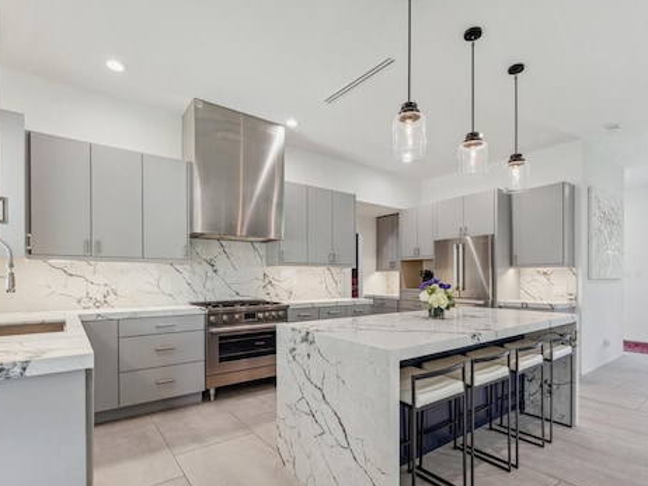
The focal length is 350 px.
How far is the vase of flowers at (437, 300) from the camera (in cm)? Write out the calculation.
Edges: (436, 278), (436, 317)
Real span ≈ 27.6 cm
Span in the image = 317 - 278 = 39 px
Distance from the camera = focal length * real span / span in the image = 350 * 27.6 / 39 = 247.7 cm
